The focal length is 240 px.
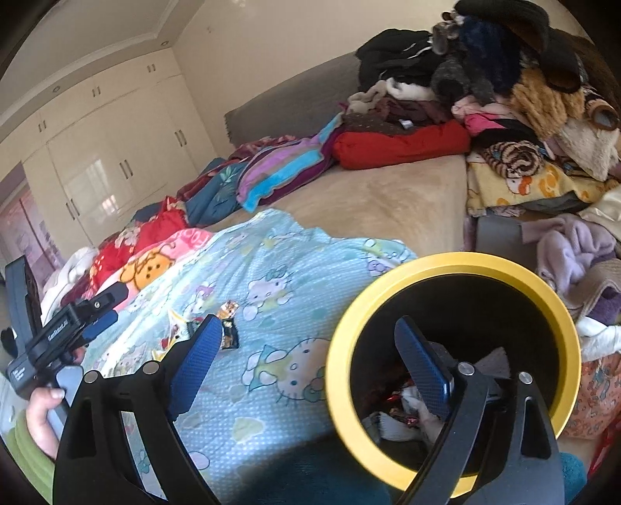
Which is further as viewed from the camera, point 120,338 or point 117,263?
point 117,263

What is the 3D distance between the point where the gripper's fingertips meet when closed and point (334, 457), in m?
0.161

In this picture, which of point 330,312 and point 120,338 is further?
point 120,338

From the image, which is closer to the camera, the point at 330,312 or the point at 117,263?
the point at 330,312

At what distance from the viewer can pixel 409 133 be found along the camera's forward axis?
2.361 feet

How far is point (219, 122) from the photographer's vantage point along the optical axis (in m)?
2.437

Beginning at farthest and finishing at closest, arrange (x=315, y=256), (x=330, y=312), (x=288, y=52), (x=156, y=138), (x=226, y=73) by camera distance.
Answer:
(x=156, y=138) > (x=226, y=73) > (x=288, y=52) > (x=315, y=256) > (x=330, y=312)

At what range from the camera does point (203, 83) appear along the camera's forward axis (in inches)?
84.11

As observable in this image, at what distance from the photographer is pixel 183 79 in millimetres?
2214

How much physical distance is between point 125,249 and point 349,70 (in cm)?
156.8

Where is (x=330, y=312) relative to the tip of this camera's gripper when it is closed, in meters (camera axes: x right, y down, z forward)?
(0.028, 0.040, 0.185)

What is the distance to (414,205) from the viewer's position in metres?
0.489

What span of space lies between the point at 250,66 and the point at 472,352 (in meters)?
2.546

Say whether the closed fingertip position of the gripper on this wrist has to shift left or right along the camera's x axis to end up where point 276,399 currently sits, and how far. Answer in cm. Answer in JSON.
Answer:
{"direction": "left", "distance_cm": 3.8}

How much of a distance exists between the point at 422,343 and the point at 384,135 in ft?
2.699

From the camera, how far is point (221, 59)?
177.7cm

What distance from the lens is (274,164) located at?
2.755 feet

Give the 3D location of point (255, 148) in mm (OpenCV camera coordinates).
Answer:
(-347, -699, 1425)

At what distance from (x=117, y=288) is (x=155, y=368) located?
0.147 m

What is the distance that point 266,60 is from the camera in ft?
5.145

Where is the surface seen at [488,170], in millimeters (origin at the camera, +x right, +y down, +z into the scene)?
(585, -276, 576)

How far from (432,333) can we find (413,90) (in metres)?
0.856

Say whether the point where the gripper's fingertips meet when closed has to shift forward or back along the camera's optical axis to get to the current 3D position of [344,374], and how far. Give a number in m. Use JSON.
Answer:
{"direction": "forward", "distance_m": 0.068}

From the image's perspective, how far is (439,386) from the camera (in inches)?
2.61

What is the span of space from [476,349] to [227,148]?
10.132 feet

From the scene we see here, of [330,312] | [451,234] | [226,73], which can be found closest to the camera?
[330,312]

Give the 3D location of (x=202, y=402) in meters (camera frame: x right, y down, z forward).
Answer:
(-0.137, 0.189, 0.242)
